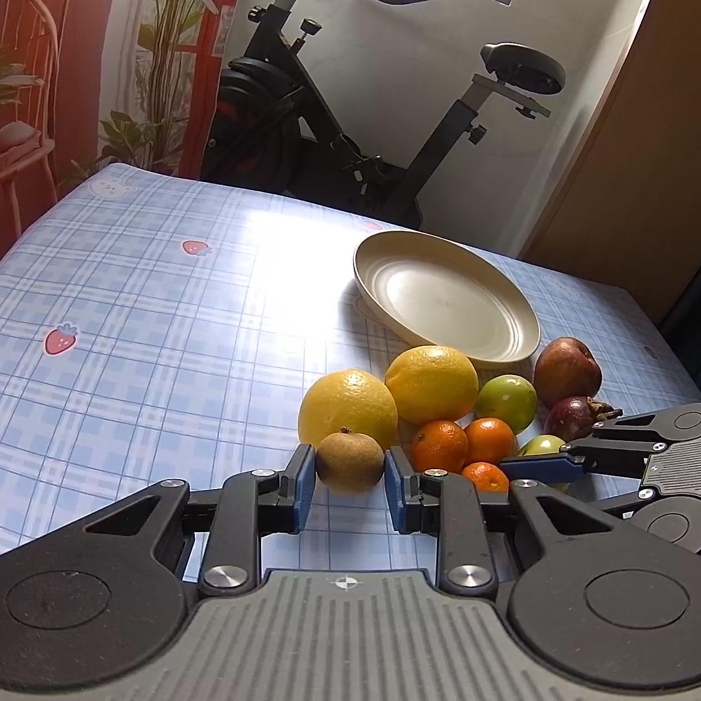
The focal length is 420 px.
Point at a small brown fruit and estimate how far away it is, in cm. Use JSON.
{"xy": [349, 462], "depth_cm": 13.5}
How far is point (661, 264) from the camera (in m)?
0.57
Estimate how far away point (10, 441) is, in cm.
16.9
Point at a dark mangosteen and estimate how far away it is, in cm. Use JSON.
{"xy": [575, 417], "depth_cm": 26.4}
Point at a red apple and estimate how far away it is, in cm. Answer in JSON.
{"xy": [567, 370], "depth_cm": 30.2}
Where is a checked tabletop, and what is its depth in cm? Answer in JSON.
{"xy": [135, 325], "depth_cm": 25.3}
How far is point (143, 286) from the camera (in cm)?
28.1
